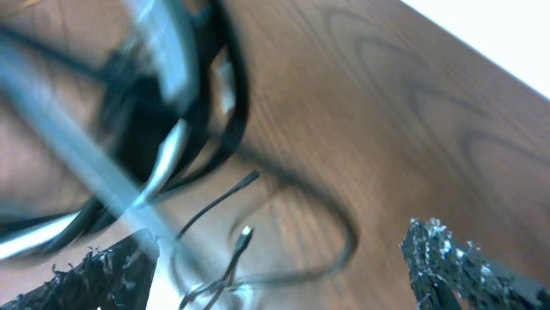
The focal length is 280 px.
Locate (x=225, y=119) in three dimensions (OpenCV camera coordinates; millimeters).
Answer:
(-67, -49, 402)

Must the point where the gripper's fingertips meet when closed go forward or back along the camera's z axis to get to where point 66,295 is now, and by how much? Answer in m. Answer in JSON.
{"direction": "back", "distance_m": 0.037}

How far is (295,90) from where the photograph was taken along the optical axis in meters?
0.401

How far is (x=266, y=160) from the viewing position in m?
0.358

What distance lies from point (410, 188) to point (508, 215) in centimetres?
9.3

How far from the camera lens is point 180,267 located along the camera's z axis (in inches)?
12.52

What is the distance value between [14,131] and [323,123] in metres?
0.527

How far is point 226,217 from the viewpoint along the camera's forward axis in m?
0.335

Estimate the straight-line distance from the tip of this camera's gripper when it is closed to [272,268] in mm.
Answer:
222

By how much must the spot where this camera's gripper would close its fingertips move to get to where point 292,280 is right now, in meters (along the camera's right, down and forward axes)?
(0.021, 0.097, 0.195)

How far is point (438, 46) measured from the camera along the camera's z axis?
388 millimetres

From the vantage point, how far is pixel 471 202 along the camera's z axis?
0.953 feet

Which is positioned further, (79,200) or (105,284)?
(79,200)

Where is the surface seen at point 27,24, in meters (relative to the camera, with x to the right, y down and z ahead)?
(-0.558, -0.293, 0.630)

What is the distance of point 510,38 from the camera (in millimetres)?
327

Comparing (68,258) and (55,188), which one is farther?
(55,188)

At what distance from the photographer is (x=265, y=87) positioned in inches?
16.30

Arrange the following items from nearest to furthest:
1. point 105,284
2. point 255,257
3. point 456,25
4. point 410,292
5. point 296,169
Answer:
point 105,284, point 410,292, point 255,257, point 296,169, point 456,25

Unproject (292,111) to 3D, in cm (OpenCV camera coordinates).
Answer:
(2.8, -5.8, 38.5)

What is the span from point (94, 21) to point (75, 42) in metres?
0.062

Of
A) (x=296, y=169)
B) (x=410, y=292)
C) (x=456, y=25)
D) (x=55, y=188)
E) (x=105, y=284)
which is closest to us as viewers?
(x=105, y=284)

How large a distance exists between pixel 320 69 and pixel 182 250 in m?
0.307

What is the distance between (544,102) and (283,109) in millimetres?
310

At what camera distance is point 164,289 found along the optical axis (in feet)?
1.017

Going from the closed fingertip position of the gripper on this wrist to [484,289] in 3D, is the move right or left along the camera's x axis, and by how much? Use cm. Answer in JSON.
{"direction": "right", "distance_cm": 4.5}

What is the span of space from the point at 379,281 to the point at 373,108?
0.676 ft

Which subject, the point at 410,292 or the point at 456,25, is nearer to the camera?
the point at 410,292
